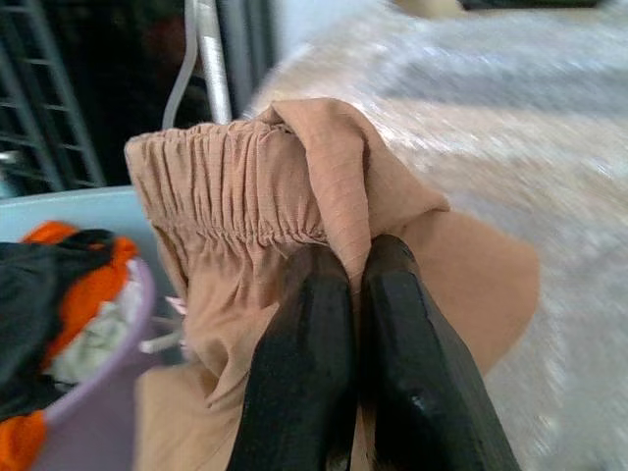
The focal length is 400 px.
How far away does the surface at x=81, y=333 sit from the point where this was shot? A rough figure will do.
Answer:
42 cm.
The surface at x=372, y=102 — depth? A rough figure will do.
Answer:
27 cm.
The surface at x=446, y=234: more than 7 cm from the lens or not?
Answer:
Yep.
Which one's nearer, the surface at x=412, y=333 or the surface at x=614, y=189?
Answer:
The surface at x=412, y=333.
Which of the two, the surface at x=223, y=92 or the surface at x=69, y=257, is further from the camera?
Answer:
The surface at x=223, y=92.
